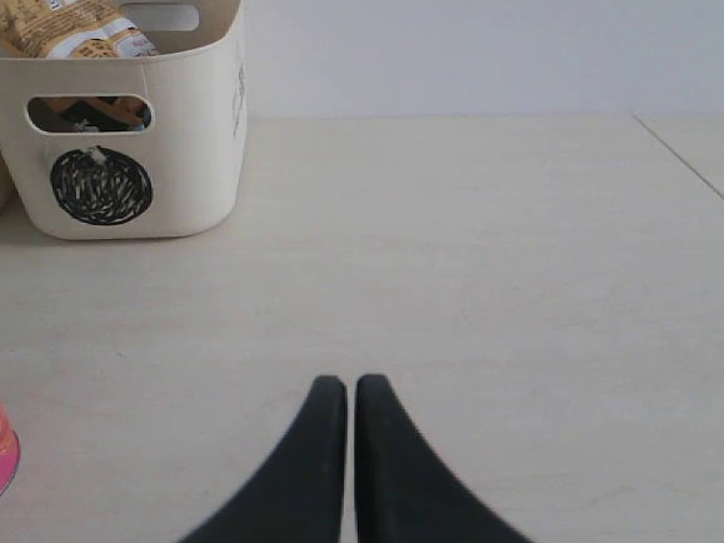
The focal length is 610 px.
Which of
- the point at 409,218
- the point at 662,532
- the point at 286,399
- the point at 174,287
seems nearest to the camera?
the point at 662,532

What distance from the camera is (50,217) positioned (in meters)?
0.456

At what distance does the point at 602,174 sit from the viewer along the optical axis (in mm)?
570

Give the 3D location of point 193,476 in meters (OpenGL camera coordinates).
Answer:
(-0.083, -0.101, -0.309)

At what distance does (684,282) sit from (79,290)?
1.382 feet

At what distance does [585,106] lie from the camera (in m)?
0.678

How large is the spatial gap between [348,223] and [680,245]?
257 mm

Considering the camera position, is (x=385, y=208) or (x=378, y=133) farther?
(x=378, y=133)

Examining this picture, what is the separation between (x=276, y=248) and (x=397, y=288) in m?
0.101

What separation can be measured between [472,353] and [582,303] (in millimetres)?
95

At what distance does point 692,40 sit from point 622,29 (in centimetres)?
7.7

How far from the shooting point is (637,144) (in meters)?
0.623

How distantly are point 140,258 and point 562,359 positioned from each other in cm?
30.2

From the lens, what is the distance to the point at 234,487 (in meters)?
0.304

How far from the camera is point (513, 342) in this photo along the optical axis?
0.387 meters

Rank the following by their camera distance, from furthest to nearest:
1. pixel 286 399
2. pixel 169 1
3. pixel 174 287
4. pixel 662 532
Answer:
1. pixel 169 1
2. pixel 174 287
3. pixel 286 399
4. pixel 662 532

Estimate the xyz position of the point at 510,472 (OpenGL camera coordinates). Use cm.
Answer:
(7.4, -10.0, -31.2)

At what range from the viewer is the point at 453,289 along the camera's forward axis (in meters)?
0.429

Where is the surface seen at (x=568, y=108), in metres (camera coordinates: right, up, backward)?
(0.227, 0.180, -0.677)

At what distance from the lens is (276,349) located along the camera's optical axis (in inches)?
14.97

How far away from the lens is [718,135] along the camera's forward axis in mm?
641

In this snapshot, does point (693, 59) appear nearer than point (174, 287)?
No

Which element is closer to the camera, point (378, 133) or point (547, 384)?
point (547, 384)
